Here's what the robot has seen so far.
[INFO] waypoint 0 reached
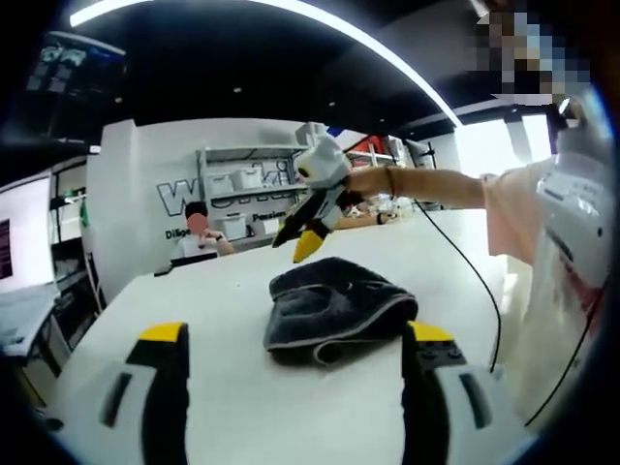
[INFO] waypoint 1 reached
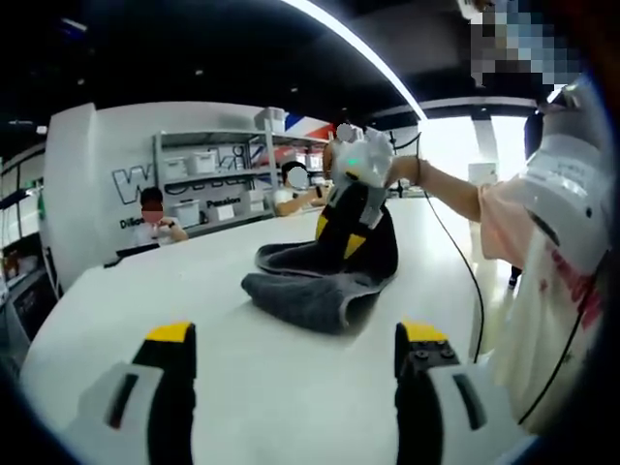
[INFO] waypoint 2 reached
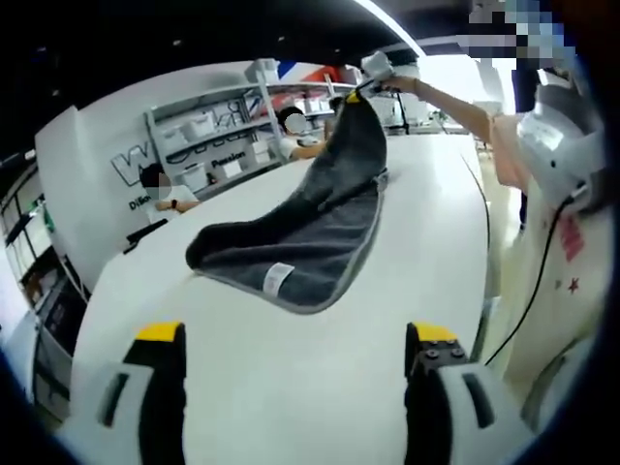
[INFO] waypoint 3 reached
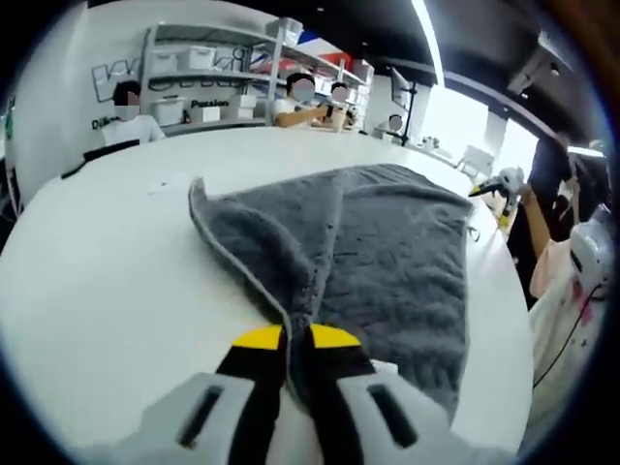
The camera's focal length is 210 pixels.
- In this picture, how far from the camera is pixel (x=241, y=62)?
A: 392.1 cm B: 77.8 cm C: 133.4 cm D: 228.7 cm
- D: 228.7 cm
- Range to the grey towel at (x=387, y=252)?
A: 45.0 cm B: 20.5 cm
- B: 20.5 cm
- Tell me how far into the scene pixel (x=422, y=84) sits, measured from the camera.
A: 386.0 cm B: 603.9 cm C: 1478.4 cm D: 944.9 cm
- A: 386.0 cm
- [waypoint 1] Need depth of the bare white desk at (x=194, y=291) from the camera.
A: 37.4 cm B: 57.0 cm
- A: 37.4 cm
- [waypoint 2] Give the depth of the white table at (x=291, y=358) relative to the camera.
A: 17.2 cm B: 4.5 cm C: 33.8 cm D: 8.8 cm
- A: 17.2 cm
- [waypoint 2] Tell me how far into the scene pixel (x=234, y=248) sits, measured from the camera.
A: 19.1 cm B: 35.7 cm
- B: 35.7 cm
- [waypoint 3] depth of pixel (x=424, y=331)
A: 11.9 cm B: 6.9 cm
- A: 11.9 cm
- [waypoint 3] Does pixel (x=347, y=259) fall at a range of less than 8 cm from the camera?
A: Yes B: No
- B: No
